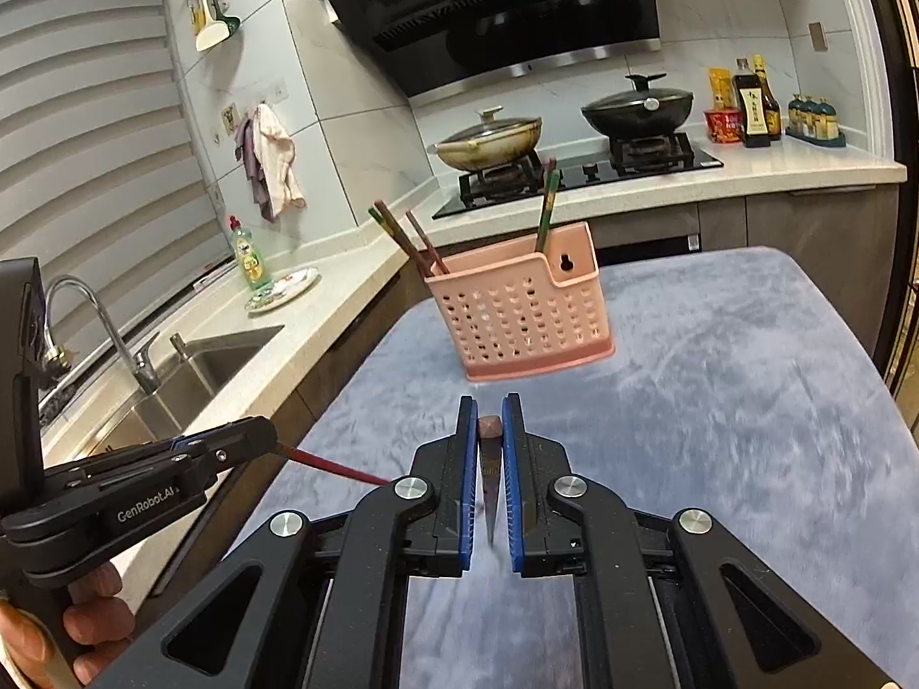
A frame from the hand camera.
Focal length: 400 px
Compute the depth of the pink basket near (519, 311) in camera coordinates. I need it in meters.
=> Around 0.440 meters
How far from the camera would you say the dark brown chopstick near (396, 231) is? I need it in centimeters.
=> Around 41.3 centimeters
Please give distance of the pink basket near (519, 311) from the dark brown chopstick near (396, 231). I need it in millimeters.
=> Around 158 millimeters
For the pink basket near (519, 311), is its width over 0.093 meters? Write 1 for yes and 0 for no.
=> 1
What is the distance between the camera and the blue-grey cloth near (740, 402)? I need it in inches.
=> Around 12.7 inches
